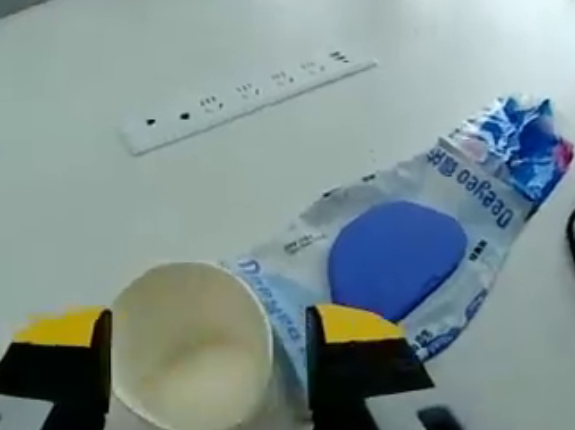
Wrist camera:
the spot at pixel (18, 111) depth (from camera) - 13.6 in.
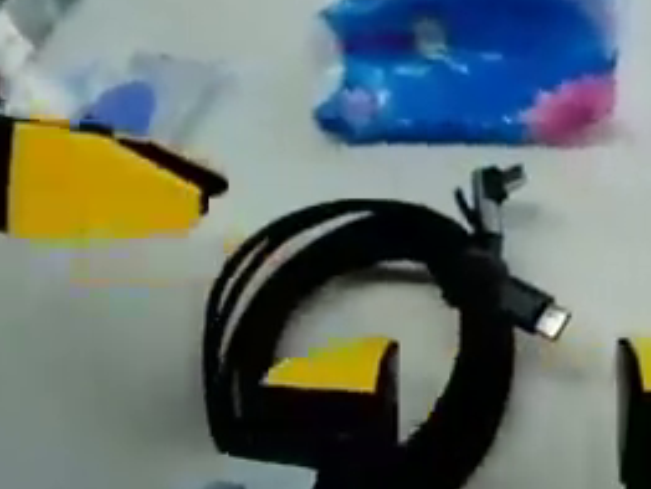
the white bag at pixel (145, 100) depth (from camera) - 13.1 in.
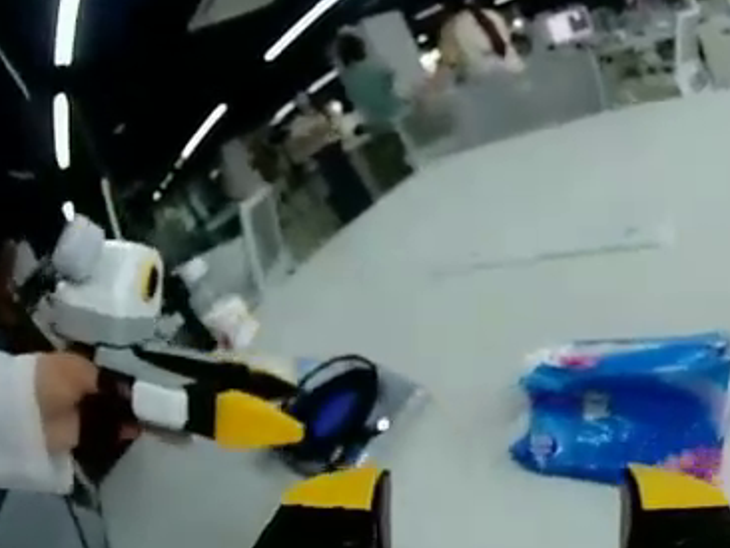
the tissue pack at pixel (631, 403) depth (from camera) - 7.6 in.
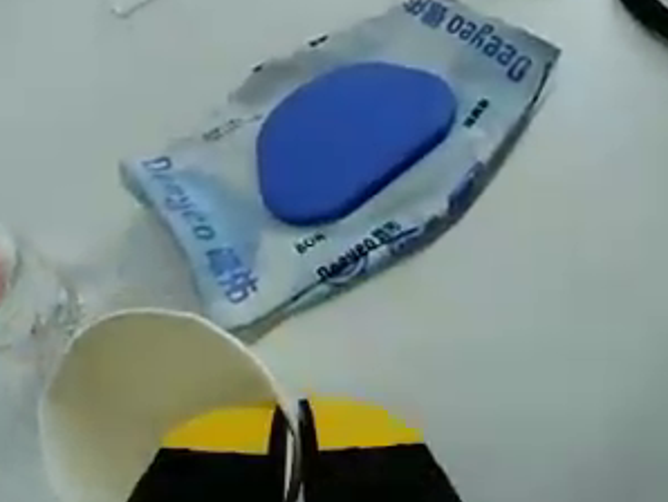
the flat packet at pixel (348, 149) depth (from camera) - 8.7 in.
